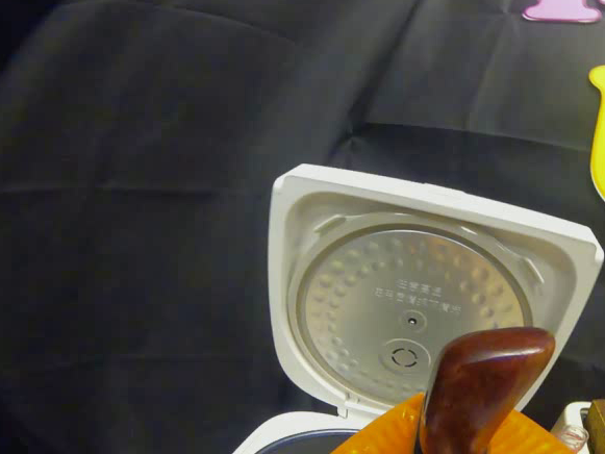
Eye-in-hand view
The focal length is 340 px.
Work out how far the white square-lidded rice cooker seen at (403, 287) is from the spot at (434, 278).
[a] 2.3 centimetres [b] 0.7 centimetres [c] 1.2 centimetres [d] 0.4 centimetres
[a] 2.3 centimetres
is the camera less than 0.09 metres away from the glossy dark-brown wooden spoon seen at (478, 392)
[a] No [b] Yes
[b] Yes
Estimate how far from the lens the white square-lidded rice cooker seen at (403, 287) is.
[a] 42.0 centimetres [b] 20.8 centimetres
[b] 20.8 centimetres
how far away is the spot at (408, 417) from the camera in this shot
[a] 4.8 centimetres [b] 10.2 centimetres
[b] 10.2 centimetres
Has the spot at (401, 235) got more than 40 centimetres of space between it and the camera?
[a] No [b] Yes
[a] No
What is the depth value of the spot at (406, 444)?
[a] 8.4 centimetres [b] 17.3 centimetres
[a] 8.4 centimetres
